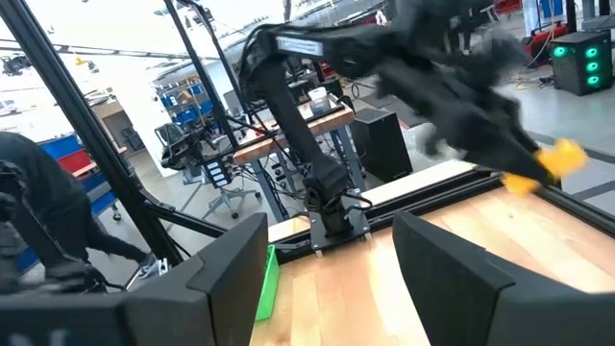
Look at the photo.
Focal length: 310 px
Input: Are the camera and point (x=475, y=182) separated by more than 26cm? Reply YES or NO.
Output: YES.
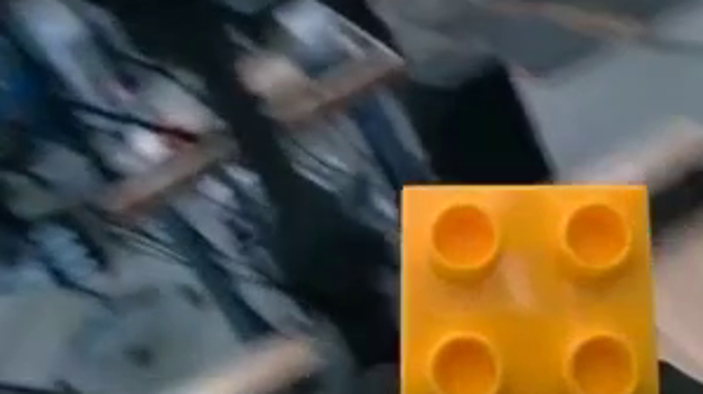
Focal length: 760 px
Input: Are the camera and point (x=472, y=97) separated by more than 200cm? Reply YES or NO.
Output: YES.
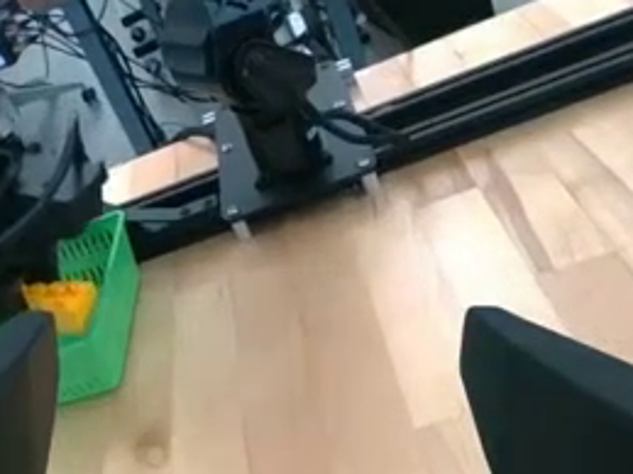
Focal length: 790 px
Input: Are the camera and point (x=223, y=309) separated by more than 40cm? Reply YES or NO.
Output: YES.
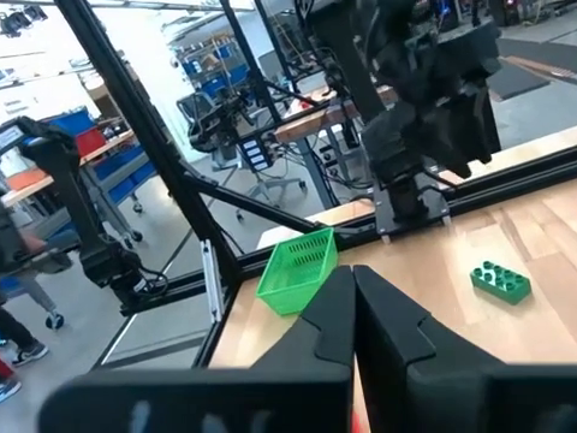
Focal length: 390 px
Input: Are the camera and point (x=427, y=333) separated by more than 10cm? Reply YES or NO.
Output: NO.
